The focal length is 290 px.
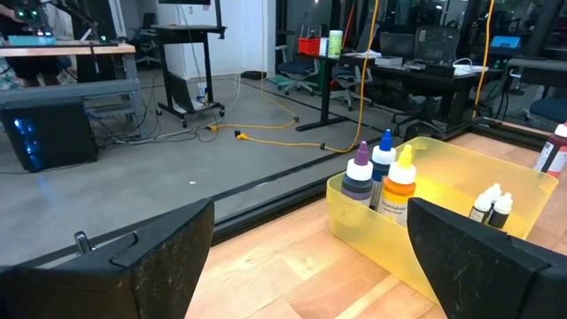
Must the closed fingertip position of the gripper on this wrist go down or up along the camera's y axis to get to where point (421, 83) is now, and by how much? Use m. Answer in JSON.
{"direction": "up", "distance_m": 0.560}

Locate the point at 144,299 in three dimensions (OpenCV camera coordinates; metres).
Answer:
(-0.032, 0.031, 0.064)

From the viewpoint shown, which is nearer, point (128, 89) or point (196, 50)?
point (128, 89)

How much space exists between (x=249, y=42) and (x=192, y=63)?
4.256 feet

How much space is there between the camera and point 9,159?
2236 mm

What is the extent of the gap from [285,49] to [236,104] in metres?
1.309

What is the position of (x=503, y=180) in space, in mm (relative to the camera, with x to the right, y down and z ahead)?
(313, 25, 408)

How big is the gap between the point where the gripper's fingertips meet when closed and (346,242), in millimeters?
249

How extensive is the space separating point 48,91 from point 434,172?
255.5 cm

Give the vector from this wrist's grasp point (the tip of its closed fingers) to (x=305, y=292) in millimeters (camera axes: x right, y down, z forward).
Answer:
(9, 108, 170)

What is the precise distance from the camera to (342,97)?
12.003ft

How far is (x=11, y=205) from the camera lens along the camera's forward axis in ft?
5.619

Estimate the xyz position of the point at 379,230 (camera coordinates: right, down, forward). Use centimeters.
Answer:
(9.5, 6.9, 29.1)

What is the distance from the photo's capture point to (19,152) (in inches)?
79.88

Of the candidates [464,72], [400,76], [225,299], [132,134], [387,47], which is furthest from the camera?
[132,134]

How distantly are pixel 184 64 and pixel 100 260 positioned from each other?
3578 mm

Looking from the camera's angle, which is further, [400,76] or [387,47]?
[387,47]

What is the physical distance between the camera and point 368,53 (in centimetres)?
209.7

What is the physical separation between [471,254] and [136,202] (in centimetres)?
195.8

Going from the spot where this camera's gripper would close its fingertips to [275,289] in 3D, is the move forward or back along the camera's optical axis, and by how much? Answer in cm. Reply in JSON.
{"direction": "forward", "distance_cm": 17.2}

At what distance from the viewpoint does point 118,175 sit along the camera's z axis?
6.727 feet

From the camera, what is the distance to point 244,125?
9.691 feet

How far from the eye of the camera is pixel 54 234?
149.2 centimetres

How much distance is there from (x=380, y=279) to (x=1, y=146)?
3335 mm

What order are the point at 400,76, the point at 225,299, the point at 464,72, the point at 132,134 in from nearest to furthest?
the point at 225,299 → the point at 464,72 → the point at 400,76 → the point at 132,134

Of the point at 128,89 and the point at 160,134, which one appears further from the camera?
the point at 160,134

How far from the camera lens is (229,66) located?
436.8cm
